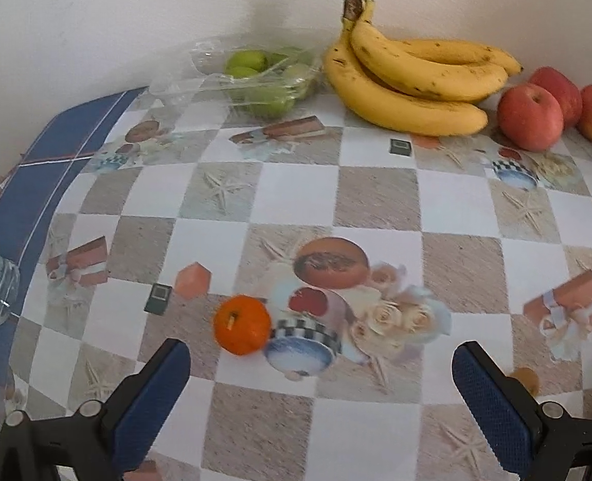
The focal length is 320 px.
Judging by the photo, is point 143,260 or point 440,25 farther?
point 440,25

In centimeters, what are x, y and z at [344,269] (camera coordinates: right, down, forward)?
(3.4, 2.1, 22.0)

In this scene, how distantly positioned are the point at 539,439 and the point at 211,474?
188 mm

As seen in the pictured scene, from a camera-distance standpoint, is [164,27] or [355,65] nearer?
[355,65]

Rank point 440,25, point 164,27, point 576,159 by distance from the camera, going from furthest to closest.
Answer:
point 164,27, point 440,25, point 576,159

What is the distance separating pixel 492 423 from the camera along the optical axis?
0.224ft

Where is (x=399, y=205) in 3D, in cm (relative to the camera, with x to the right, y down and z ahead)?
(8.1, -2.8, 23.9)

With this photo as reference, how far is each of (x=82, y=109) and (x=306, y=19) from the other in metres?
0.423

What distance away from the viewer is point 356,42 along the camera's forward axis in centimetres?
25.7

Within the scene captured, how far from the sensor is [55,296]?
0.799 feet

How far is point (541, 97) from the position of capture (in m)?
0.220

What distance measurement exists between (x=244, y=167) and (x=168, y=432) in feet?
0.743

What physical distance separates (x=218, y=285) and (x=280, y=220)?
0.069 m

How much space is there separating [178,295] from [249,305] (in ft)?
0.239

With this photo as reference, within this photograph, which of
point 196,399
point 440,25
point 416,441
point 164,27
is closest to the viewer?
point 416,441

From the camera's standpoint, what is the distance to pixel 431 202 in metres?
0.236

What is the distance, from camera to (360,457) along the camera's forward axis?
0.155 meters

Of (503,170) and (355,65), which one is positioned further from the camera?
(355,65)

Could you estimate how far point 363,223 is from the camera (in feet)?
0.775

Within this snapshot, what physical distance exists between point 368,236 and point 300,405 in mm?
129

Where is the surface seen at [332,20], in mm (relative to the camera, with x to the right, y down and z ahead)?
(40, -275, 323)

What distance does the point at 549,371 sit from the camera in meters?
0.155

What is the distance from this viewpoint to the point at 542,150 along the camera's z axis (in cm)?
25.6
